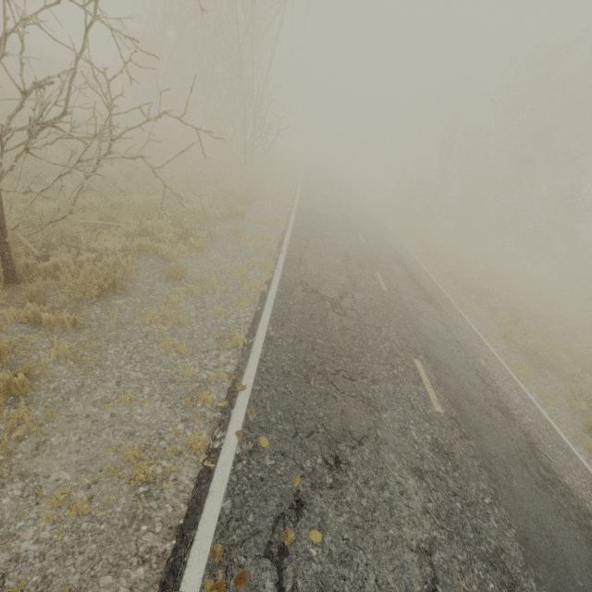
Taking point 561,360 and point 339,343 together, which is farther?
point 561,360

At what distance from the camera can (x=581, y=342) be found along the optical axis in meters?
14.0

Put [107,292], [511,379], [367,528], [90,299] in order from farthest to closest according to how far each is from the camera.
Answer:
[511,379] > [107,292] > [90,299] > [367,528]

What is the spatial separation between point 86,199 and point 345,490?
27.2 ft

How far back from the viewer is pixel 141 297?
222 inches

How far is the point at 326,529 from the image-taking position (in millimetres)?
3240

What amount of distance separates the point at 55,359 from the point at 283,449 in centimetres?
326

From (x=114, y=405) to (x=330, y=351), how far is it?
3758mm

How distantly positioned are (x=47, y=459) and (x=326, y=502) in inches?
119

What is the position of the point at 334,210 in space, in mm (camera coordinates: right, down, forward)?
(2399, -5348, 18500)

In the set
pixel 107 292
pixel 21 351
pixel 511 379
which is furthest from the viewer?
pixel 511 379

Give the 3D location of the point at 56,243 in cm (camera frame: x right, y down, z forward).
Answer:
(-470, -103, 582)

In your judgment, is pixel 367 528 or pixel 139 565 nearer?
pixel 139 565

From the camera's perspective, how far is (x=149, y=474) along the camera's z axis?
10.3ft

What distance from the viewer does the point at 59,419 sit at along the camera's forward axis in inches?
133

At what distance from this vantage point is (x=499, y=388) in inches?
290

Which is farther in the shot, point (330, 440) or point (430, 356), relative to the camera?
point (430, 356)

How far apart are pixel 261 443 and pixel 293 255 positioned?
6806 millimetres

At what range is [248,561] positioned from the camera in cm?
280

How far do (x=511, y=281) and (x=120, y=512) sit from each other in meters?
25.3

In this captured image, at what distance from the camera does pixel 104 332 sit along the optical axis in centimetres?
463

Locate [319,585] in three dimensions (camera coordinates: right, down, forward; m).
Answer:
(0.22, 2.76, 2.82)

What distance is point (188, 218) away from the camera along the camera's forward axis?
28.3 ft
